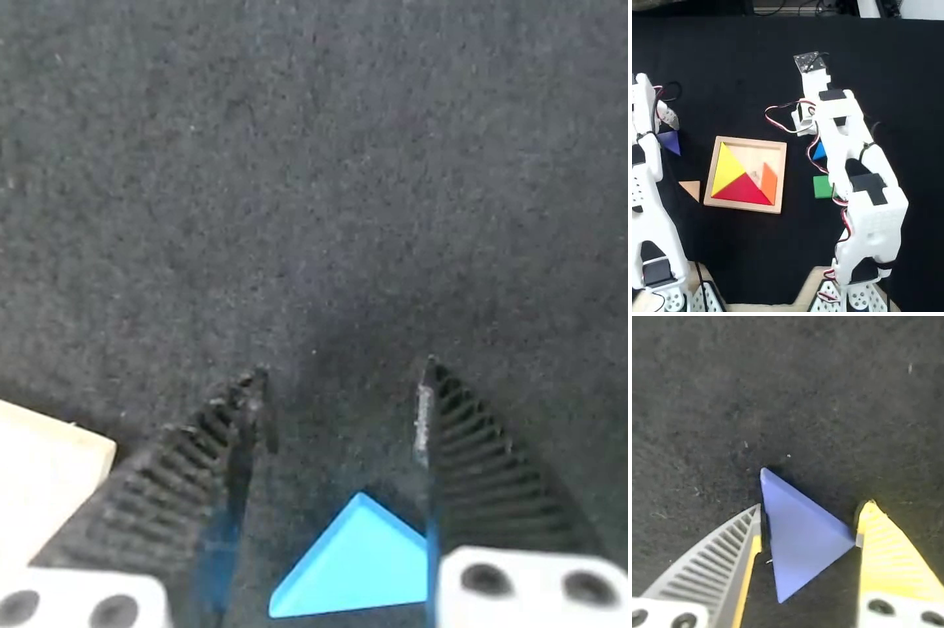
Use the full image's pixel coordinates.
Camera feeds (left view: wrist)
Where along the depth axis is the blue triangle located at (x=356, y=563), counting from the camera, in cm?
13.5 centimeters
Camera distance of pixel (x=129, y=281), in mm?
133 millimeters
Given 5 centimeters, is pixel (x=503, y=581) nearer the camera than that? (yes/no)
no
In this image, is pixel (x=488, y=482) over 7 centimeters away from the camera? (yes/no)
yes
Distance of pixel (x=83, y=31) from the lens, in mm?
123 millimeters
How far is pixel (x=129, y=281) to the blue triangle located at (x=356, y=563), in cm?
8.0 centimeters
